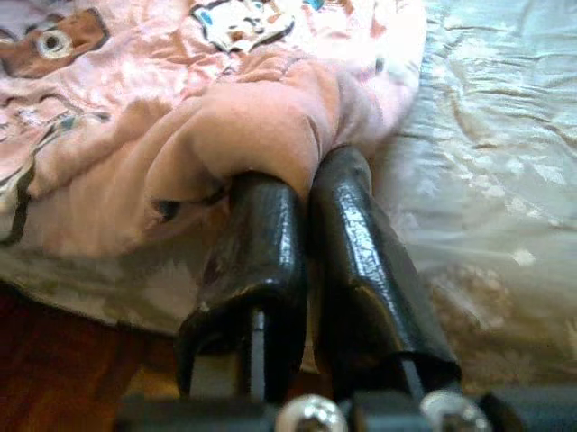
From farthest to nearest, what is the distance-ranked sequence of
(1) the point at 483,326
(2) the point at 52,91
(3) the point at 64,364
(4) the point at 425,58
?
(3) the point at 64,364 > (4) the point at 425,58 > (2) the point at 52,91 > (1) the point at 483,326

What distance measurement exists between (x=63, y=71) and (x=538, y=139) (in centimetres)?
73.2

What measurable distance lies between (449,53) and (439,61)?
38mm

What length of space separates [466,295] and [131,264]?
40.1 centimetres

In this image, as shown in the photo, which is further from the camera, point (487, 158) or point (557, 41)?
point (557, 41)

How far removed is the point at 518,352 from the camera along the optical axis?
16.13 inches

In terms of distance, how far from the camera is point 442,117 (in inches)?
21.98

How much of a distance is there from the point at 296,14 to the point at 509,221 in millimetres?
531

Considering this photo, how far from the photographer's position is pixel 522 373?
440mm

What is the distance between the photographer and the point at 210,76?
578 millimetres

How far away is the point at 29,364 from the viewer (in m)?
0.81

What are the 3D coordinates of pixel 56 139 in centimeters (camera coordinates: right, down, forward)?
(-28.9, -9.2, 46.2)

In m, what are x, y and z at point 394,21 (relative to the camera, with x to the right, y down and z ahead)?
(0.210, -0.364, 0.689)

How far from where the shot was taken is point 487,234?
1.407 ft

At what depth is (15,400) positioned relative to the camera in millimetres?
785

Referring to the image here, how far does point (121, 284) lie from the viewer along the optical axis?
1.618ft

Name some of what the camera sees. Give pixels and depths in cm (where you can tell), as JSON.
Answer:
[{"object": "pink blanket", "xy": [261, 126]}, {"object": "pale bedsheet", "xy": [504, 136], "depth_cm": 53.4}]

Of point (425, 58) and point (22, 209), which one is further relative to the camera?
point (425, 58)
